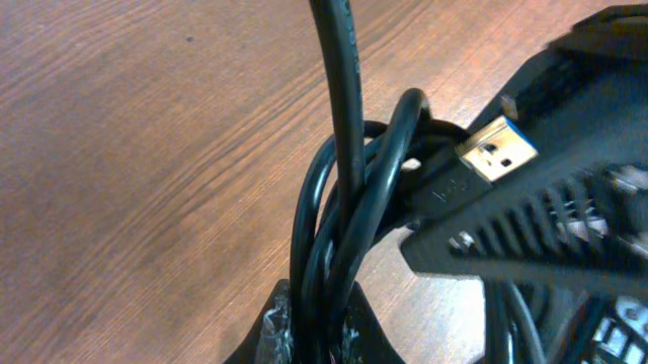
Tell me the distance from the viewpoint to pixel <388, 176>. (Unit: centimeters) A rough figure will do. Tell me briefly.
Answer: 8 centimetres from the camera.
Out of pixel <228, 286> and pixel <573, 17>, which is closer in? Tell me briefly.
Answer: Looks like pixel <228, 286>.
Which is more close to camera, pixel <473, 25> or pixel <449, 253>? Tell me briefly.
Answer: Pixel <449, 253>.
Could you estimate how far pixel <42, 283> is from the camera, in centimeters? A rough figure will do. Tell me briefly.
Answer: It's roughly 24 centimetres from the lens.
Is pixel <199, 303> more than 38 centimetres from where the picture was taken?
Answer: No.
